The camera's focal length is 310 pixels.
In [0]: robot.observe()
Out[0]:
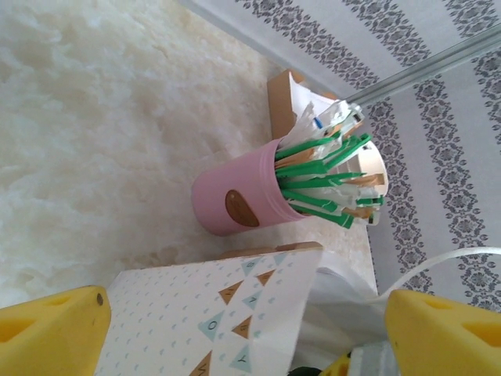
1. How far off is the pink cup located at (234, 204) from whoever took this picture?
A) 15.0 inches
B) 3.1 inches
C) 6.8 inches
A)
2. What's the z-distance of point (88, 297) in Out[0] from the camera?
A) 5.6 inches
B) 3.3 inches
B)
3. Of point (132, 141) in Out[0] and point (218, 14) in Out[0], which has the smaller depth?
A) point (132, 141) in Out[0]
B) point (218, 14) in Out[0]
A)
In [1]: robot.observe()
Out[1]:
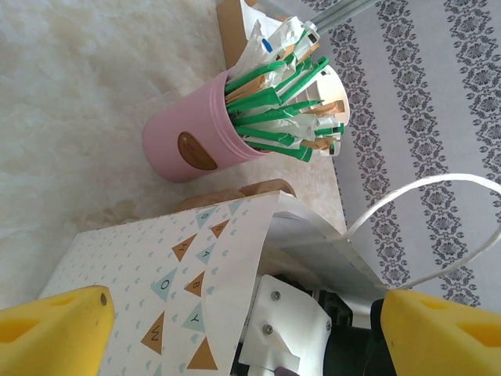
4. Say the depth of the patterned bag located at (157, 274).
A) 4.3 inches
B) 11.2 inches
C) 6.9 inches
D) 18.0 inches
C)
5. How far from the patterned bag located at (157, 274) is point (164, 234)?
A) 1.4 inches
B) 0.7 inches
A)
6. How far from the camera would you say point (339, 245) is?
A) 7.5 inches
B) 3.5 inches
A)
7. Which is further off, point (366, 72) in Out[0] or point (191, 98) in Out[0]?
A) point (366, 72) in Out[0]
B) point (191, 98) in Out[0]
A)
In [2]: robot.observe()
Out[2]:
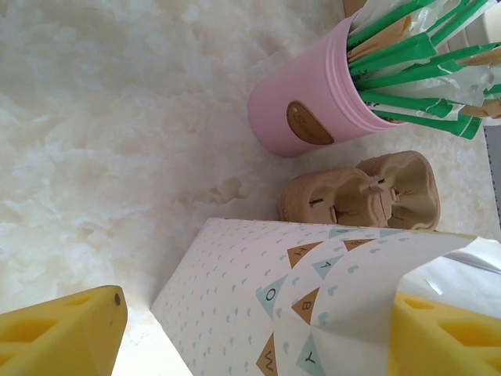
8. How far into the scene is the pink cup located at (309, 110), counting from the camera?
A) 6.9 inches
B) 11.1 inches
B)
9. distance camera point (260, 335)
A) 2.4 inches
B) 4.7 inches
B)
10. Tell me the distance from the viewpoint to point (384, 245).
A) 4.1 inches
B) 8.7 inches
A)
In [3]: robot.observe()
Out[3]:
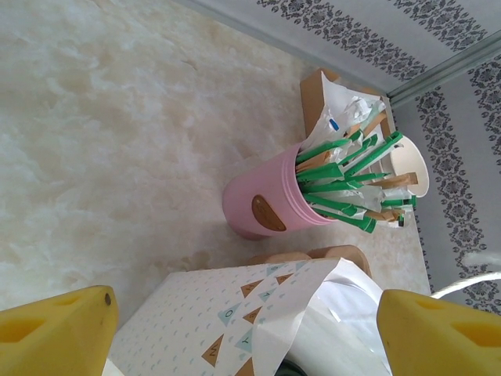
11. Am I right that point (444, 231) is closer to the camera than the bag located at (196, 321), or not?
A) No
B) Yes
A)
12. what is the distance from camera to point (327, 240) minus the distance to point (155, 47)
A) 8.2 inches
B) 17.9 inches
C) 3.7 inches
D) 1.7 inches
C)
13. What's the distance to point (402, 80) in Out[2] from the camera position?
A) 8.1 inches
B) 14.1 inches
A)
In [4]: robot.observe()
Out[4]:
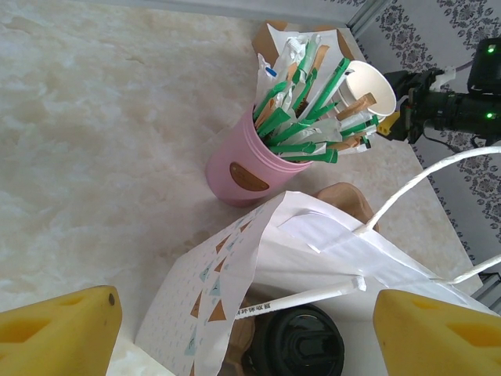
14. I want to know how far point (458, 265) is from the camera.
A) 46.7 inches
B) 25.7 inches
B)
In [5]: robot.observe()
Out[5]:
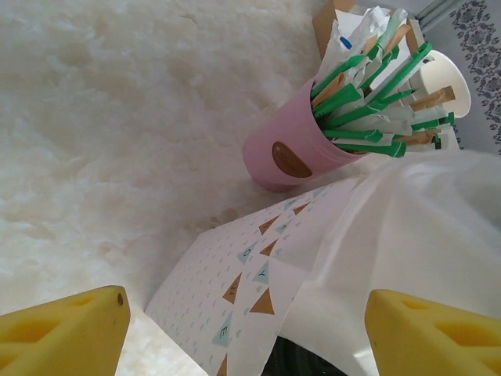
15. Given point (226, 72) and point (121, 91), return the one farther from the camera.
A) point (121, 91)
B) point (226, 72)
B)
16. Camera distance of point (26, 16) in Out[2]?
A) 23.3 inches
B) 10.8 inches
B)
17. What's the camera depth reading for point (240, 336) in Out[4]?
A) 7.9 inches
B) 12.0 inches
B)
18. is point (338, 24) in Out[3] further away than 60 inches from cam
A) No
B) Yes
A)
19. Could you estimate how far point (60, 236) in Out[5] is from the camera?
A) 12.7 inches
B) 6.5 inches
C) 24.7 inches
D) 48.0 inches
A)
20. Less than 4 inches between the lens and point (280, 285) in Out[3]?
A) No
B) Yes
A)
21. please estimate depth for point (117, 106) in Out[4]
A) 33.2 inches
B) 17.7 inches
B)
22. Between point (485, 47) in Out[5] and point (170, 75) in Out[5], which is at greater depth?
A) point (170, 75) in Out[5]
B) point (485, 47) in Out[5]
B)
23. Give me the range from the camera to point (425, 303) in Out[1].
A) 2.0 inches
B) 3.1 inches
B)
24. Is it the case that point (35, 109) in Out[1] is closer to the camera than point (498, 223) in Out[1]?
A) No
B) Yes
B)
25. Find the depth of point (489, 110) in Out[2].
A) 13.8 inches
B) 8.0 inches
B)
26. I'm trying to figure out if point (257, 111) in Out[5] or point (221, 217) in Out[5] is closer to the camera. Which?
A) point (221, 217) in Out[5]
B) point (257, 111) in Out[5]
A)
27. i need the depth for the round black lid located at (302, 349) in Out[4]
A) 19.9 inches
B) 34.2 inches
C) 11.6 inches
C)
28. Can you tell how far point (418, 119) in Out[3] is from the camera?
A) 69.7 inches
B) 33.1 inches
B)
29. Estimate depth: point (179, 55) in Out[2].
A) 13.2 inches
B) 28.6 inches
A)
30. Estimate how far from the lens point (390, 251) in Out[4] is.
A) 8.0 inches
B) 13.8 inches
A)
